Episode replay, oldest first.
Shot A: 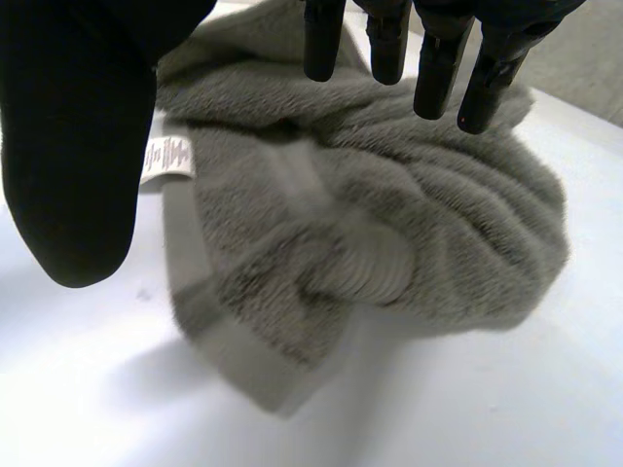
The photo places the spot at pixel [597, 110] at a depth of 61cm.
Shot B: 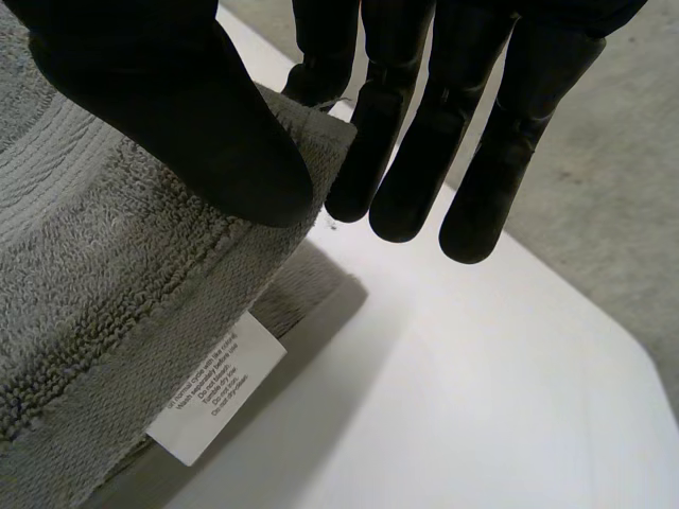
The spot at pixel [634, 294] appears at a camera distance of 56cm.
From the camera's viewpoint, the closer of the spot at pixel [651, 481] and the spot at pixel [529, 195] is the spot at pixel [651, 481].
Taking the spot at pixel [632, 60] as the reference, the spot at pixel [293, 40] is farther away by 17cm.
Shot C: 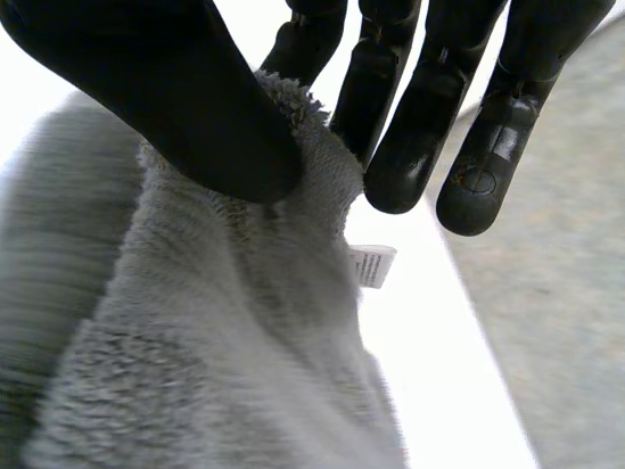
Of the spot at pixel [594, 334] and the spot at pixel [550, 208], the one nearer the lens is the spot at pixel [594, 334].
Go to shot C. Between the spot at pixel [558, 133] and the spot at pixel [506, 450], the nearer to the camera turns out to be the spot at pixel [506, 450].
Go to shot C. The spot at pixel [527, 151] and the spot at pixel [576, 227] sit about 16cm from each other.
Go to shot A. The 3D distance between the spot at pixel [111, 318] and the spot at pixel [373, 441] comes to 16cm.
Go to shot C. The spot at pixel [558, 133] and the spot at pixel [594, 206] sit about 14cm from each other.
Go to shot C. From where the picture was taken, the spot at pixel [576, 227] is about 62cm away.
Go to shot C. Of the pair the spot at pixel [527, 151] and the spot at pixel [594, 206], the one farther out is the spot at pixel [527, 151].
